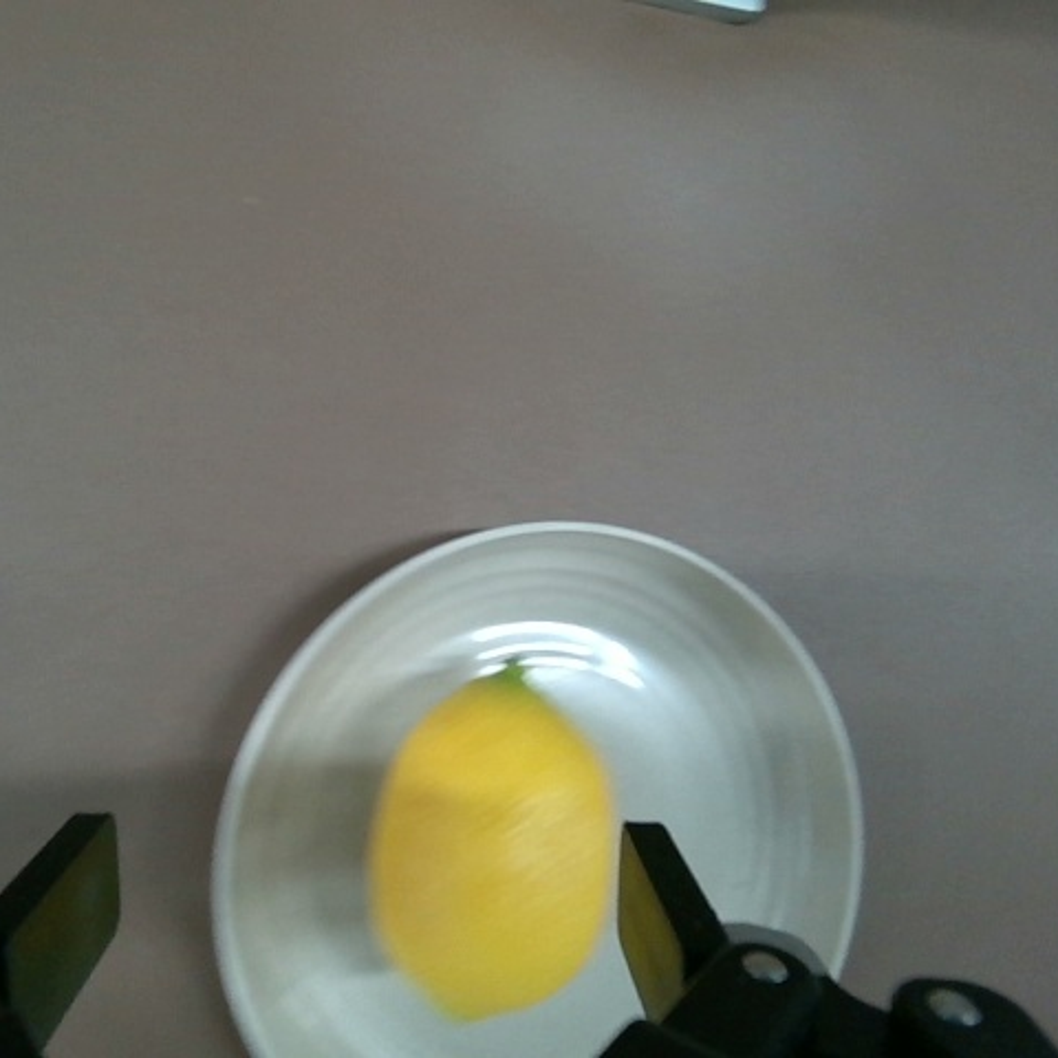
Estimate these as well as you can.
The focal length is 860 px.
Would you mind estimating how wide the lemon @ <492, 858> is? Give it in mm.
73 mm
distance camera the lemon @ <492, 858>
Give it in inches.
8.0 in
